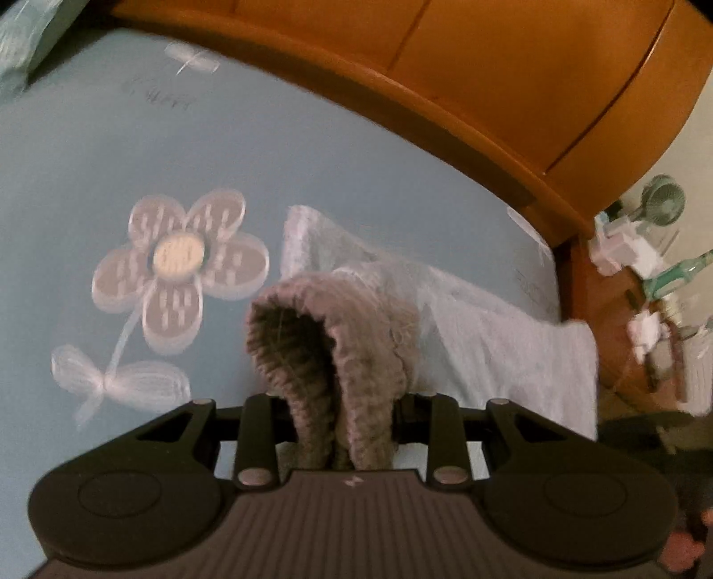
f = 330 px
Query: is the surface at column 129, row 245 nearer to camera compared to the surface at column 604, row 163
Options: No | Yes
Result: Yes
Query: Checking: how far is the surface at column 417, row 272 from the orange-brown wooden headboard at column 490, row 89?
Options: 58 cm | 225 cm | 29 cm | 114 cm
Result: 29 cm
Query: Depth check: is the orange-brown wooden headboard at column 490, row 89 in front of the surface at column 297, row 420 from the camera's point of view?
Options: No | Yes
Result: No
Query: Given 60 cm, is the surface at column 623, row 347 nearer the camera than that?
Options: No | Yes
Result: Yes
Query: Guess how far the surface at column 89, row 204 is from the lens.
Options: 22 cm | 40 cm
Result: 22 cm
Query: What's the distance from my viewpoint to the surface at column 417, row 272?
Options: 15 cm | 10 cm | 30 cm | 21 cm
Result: 30 cm
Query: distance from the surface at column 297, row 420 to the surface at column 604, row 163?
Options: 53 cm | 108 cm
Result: 53 cm
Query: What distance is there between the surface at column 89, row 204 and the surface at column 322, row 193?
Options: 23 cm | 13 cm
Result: 23 cm
